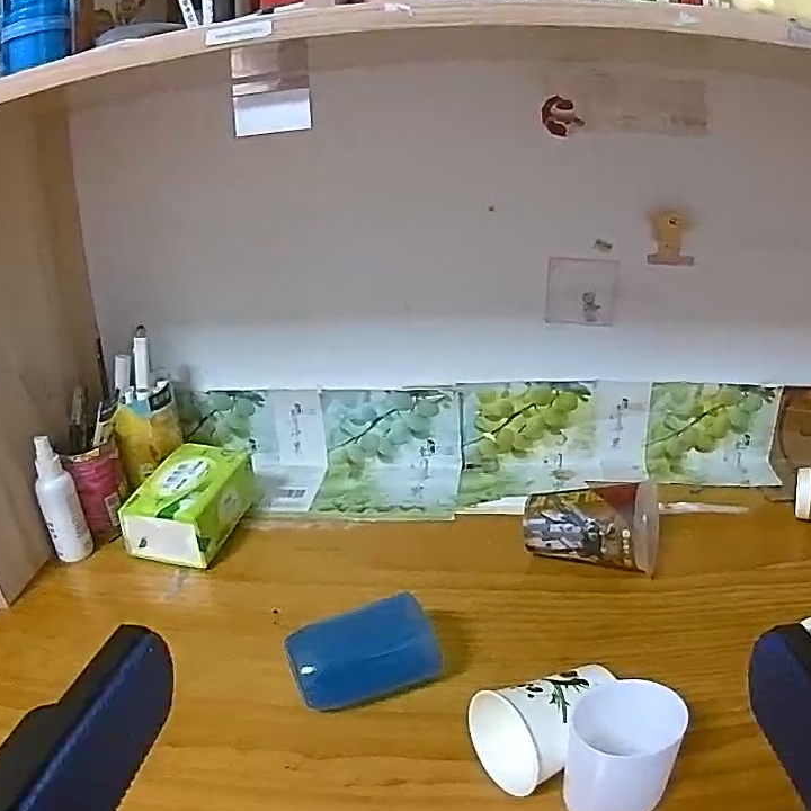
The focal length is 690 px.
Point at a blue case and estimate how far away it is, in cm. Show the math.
Position in the image: (365, 651)
Edges: (349, 609), (380, 700)
Size in pixels = √((380 - 349)² + (700 - 609)²) = 96 px
True size ≈ 6.8 cm
Distance from the camera = focal length × true size / size in pixels = 690 × 6.8 / 96 = 48.9 cm
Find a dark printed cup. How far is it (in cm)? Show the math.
Position in the image: (594, 527)
Edges: (520, 520), (660, 527)
Size in pixels = √((660 - 520)² + (527 - 520)²) = 140 px
True size ≈ 12.1 cm
Distance from the camera = focal length × true size / size in pixels = 690 × 12.1 / 140 = 59.6 cm
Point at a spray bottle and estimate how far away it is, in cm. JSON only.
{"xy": [64, 499], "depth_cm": 59.8}
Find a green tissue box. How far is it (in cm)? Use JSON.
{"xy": [188, 505], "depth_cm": 60.0}
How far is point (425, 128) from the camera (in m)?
0.622
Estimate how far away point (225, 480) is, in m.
0.644
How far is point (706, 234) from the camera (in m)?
0.648
